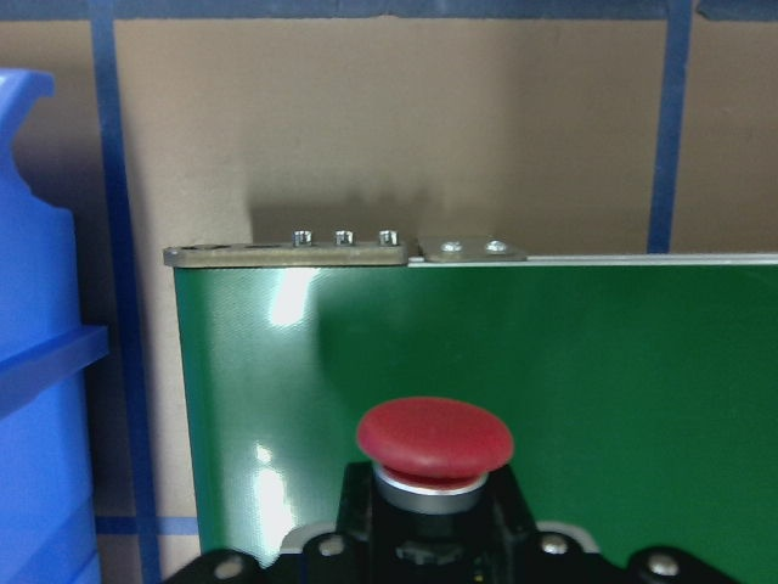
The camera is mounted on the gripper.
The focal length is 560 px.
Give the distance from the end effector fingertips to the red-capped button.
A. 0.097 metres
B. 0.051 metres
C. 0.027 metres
C
